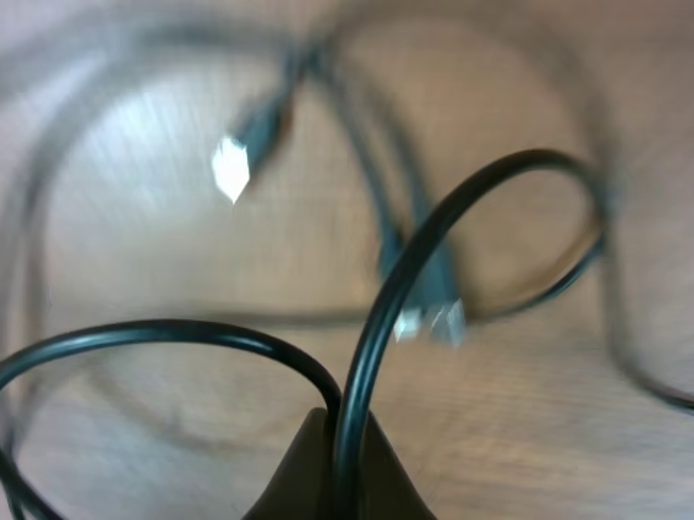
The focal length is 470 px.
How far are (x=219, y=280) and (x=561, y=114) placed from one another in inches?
5.41

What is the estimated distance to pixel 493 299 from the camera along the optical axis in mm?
170

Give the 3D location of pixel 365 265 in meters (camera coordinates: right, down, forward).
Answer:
(0.007, 0.002, 0.175)

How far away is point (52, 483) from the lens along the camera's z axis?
0.716ft

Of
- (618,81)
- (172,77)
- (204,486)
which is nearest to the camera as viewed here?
(618,81)

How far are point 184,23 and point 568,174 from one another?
0.15 metres

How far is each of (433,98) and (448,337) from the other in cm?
8.6

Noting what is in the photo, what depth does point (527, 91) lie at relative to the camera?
155mm

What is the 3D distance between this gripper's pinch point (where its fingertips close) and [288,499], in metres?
0.04

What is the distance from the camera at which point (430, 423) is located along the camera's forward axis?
0.598ft

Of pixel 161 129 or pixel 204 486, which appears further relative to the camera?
pixel 204 486

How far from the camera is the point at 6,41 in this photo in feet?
0.59

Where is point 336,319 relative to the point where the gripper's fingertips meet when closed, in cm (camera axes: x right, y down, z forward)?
(-0.3, -1.2, 8.6)

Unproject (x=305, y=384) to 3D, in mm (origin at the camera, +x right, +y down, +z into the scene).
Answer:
(-16, 50, 187)

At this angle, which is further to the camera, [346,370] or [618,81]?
[346,370]

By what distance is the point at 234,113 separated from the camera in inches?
6.77

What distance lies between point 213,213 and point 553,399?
14.5 centimetres

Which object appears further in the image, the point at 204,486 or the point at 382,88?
the point at 204,486

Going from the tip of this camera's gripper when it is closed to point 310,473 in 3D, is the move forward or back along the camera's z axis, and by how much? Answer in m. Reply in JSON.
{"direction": "back", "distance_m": 0.029}

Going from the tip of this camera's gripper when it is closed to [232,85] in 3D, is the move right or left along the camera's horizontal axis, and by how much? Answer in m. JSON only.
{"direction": "left", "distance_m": 0.041}

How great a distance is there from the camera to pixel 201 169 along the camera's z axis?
17.8 centimetres

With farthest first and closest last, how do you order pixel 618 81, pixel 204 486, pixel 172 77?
pixel 204 486 → pixel 172 77 → pixel 618 81

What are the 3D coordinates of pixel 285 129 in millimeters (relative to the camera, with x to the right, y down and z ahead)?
(-22, -47, 170)

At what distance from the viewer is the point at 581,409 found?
17.2 cm

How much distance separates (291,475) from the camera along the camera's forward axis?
64mm

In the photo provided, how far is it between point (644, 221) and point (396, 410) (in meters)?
0.11

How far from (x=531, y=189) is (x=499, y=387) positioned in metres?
0.07
